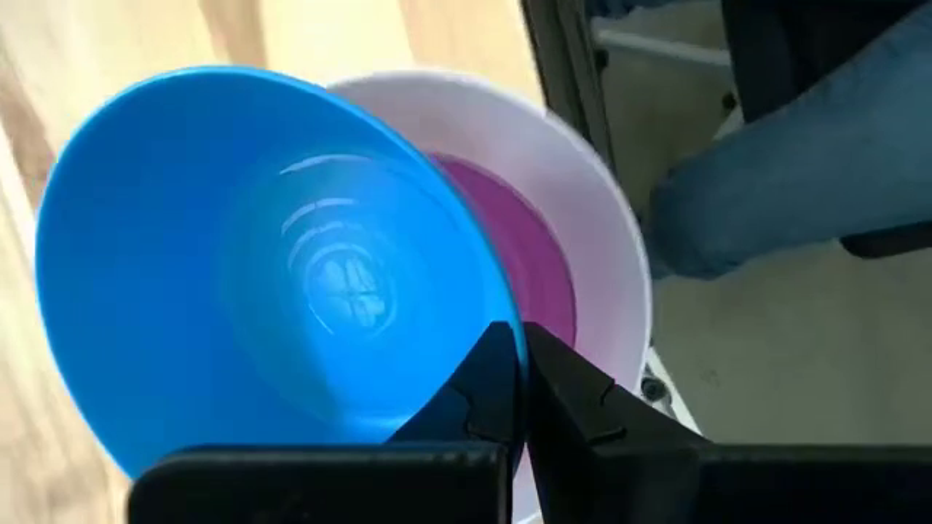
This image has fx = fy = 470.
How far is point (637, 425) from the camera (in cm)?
6.1
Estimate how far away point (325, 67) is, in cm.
21.2
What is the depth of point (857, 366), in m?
1.106
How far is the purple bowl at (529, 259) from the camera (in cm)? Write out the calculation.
Actual size ≈ 8.1 cm
Edges: (475, 166), (574, 340)
Apparent size = √((574 - 475)² + (340 - 166)²) = 200 px
Distance = focal length × actual size / apparent size = 470 × 8.1 / 200 = 19.0 cm
